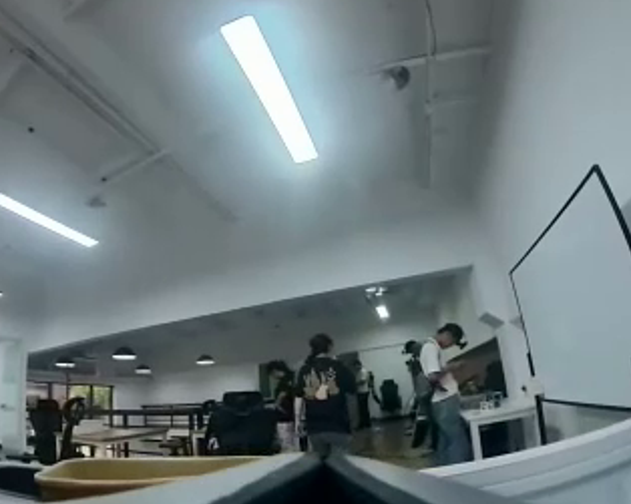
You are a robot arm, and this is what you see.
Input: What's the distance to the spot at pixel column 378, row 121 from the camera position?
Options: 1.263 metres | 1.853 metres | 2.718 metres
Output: 2.718 metres
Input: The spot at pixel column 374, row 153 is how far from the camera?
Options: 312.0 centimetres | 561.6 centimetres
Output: 312.0 centimetres
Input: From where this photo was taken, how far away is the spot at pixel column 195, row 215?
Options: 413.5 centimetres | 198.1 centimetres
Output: 413.5 centimetres
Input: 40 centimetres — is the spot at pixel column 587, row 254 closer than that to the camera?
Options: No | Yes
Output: No
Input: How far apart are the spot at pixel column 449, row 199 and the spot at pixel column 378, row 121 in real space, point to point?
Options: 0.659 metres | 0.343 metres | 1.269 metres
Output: 1.269 metres
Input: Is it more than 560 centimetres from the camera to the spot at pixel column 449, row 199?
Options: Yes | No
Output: No
